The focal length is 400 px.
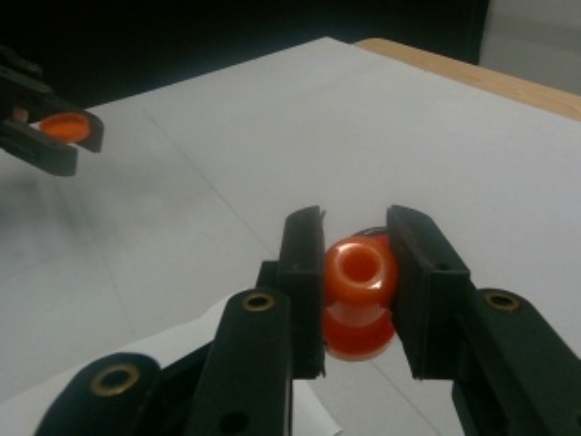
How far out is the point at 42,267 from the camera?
0.910 feet

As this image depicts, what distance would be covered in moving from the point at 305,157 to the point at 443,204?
12.6 centimetres

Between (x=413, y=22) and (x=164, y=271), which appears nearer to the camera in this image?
(x=164, y=271)

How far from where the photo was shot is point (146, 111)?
0.449 m

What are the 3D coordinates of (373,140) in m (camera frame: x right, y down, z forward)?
(0.075, -0.069, 0.351)

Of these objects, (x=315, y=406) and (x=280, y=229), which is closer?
(x=315, y=406)

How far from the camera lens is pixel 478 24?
1.390m

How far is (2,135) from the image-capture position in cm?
24.0

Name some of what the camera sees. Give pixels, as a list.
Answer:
- orange stamp (358, 297)

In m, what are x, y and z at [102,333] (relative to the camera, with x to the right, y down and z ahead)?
(-0.104, 0.065, 0.229)

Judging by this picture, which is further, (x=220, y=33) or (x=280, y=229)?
(x=220, y=33)

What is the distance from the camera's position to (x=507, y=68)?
1509 mm

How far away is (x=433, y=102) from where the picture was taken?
39.3cm

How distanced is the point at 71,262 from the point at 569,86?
1.685 meters

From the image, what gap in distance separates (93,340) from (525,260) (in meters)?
0.252

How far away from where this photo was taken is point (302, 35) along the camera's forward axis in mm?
797

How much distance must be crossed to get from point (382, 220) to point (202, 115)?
24.8cm

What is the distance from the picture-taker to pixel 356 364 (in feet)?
0.630
